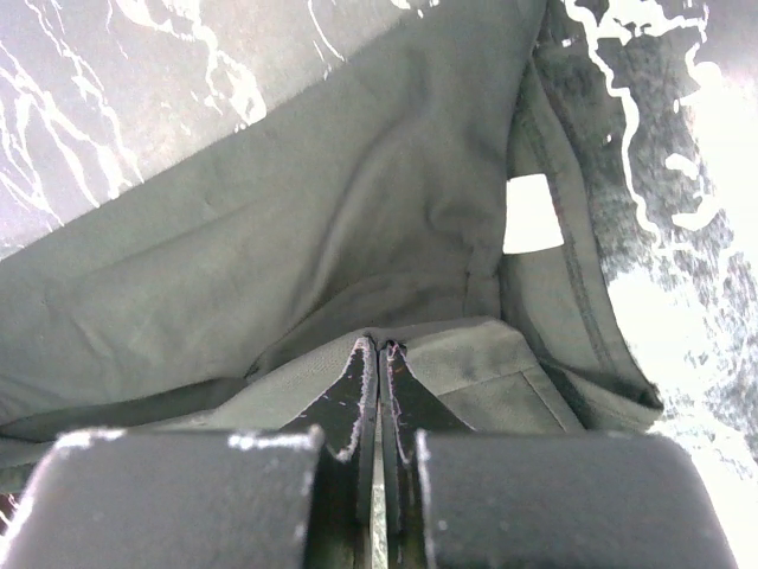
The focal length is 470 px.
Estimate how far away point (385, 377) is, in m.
0.109
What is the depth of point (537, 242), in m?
0.203
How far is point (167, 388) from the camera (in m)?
0.324
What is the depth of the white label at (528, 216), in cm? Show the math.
True size: about 3.2 cm
Endpoints: (522, 177), (534, 250)
Apparent size = sqrt((534 - 522)^2 + (250 - 177)^2) = 74 px
Distance from the camera = focal length * true size / apparent size = 470 * 3.2 / 74 = 20.3 cm
